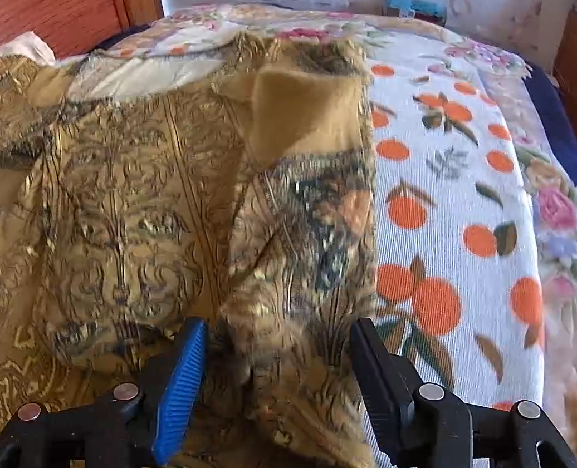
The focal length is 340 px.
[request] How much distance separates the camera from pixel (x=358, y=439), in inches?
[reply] 3.4
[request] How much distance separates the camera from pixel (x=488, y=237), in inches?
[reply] 6.4
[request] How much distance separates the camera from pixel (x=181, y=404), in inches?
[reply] 3.0
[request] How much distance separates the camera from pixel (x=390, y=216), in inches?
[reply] 6.8
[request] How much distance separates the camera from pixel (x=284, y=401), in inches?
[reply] 3.7
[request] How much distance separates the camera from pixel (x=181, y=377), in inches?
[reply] 3.2
